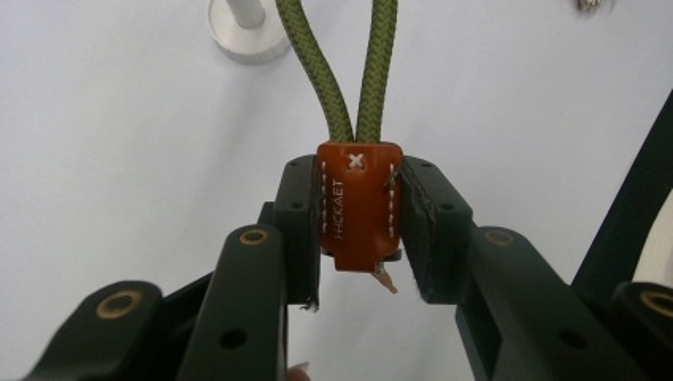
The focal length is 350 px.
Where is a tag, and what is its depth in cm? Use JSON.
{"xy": [357, 165], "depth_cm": 10.1}
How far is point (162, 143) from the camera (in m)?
0.24
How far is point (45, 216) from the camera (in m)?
0.23
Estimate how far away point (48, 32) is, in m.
0.24
